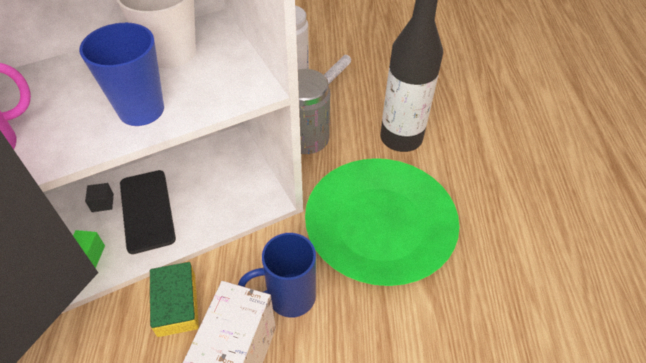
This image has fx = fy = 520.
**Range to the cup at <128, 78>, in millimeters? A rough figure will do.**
520 mm

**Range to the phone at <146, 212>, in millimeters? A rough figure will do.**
777 mm

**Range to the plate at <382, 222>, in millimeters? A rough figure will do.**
789 mm

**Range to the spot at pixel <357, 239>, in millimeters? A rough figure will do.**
769 mm

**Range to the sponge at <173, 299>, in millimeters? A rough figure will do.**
671 mm

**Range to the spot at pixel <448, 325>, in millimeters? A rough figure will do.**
690 mm

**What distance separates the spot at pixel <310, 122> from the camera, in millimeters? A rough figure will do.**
814 mm

